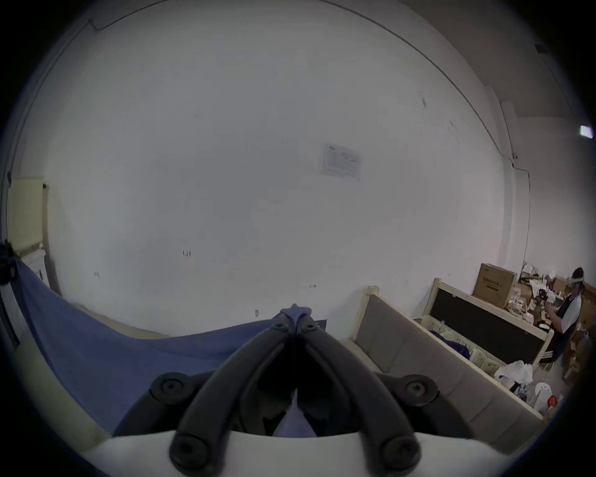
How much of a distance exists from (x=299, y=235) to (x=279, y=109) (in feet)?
1.977

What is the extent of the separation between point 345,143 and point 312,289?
2.486ft

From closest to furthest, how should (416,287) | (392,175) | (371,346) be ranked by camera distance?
(371,346) → (392,175) → (416,287)

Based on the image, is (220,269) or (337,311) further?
(337,311)

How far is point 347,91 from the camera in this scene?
2.380 ft

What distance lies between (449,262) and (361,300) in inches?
42.44

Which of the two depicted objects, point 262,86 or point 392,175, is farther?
point 392,175

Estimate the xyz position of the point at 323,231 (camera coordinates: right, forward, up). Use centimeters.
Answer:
(12.1, 83.0, 3.5)

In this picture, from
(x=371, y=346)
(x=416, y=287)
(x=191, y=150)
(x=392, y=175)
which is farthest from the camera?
(x=416, y=287)

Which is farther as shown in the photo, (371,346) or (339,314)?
(339,314)

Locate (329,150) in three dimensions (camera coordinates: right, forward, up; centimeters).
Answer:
(15.1, 76.7, 42.2)

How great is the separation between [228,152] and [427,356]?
1.144 m

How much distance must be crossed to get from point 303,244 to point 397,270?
26.66 inches

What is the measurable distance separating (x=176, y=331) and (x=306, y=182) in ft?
3.313

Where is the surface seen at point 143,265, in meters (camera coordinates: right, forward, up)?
(-0.730, 0.615, -0.126)

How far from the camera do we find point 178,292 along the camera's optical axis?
685mm

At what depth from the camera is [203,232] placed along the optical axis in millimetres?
681

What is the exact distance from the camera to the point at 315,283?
34.27 inches

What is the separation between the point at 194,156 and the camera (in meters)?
0.610

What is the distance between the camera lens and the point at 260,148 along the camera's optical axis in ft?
2.244

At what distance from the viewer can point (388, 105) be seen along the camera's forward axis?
0.794 m

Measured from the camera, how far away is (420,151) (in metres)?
0.910

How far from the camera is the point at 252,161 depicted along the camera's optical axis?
0.686 meters
